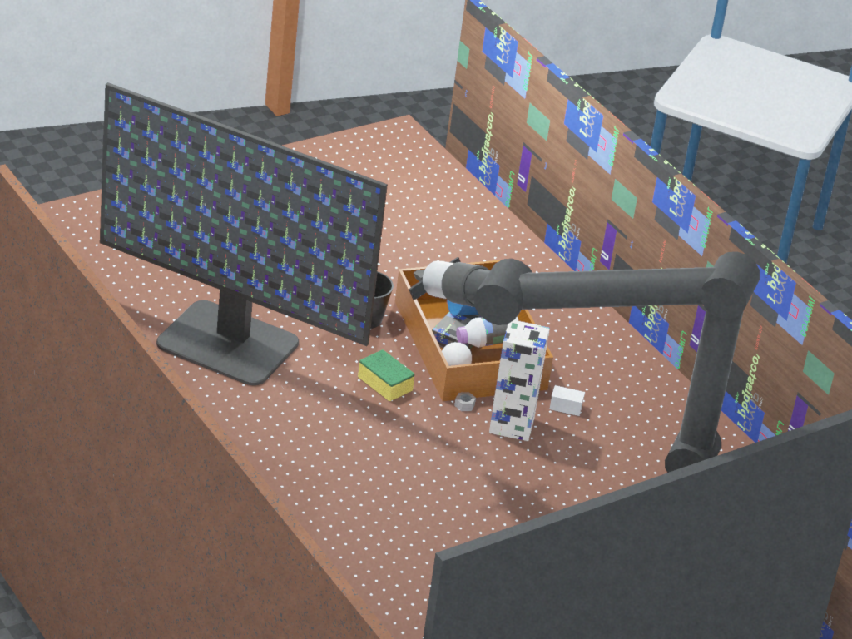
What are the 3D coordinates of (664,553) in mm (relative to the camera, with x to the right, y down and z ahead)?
(384, 377, 3990)

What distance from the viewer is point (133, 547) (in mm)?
4545

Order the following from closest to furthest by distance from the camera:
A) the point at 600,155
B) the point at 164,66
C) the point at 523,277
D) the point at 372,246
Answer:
the point at 523,277 < the point at 372,246 < the point at 600,155 < the point at 164,66

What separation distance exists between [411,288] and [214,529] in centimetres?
54.3

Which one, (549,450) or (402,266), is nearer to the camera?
(549,450)

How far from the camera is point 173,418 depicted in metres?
4.234

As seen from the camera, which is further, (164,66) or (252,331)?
(164,66)

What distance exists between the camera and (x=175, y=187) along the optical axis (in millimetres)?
4330

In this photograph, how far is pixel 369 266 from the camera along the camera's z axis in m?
4.225

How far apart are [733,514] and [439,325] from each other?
0.749m

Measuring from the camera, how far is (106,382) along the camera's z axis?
14.615 feet

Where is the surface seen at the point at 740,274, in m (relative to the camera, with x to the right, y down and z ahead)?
(0.494, -0.070, 3.892)

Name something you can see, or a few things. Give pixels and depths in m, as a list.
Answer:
- sponge (386, 375): 4.385 m
- block (567, 400): 4.401 m

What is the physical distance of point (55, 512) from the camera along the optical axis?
4.857 meters

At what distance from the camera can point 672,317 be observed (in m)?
4.730

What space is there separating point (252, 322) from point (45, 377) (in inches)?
18.40

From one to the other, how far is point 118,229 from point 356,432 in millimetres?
575

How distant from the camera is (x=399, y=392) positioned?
4394mm
